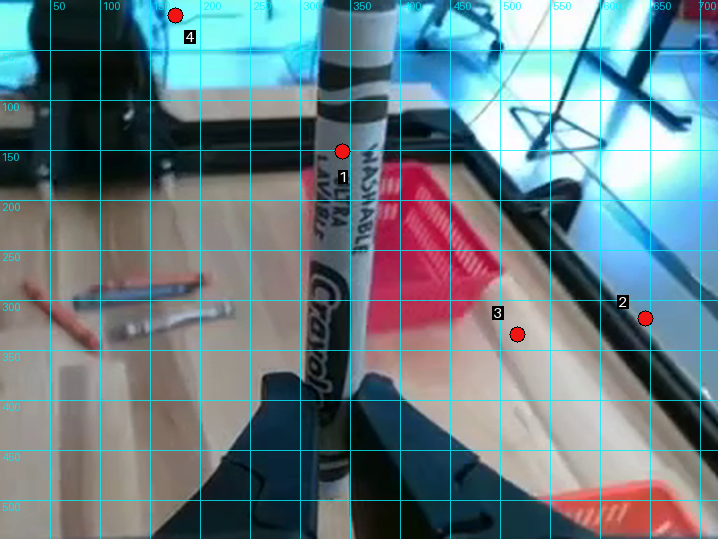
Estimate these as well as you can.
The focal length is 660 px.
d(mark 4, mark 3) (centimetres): 300
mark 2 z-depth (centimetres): 201
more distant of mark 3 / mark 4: mark 4
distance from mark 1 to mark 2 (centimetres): 210
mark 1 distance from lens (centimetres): 8
